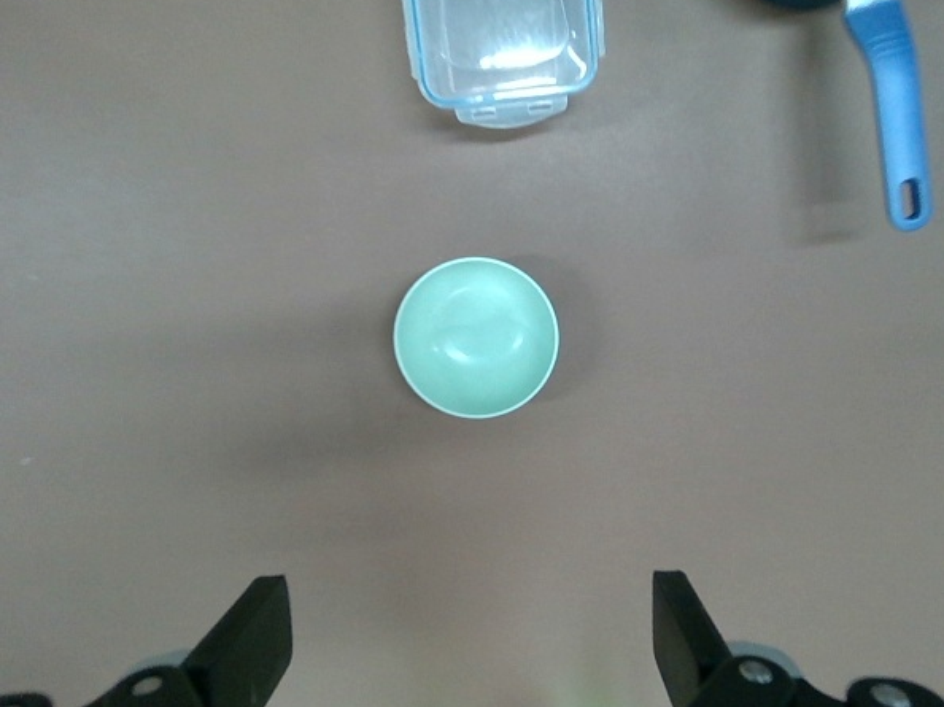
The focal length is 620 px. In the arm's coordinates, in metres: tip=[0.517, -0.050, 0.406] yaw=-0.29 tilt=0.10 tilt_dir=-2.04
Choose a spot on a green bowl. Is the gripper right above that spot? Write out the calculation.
Green bowl: at (474, 324)
Going straight down, the gripper lands at: (503, 333)
Gap right in the picture ≈ -0.025 m
Gap up in the picture ≈ 0.008 m
Picture right, in the arm's axes = (cos(yaw), sin(yaw)) = (cos(-0.29), sin(-0.29)) = (0.958, -0.286)
Picture up, in the arm's axes = (-sin(yaw), cos(yaw)) = (0.286, 0.958)
Move = gap right · picture right + gap up · picture up = -0.025 · (0.958, -0.286) + 0.008 · (0.286, 0.958) = (-0.022, 0.015) m
Goal = tip + move = (0.517, -0.050) + (-0.022, 0.015) = (0.495, -0.035) m
Distance to move = √((-0.022)² + 0.015²) = 0.027 m
Lined up (within 0.02 m)? 0.027 ≥ 0.02, so no
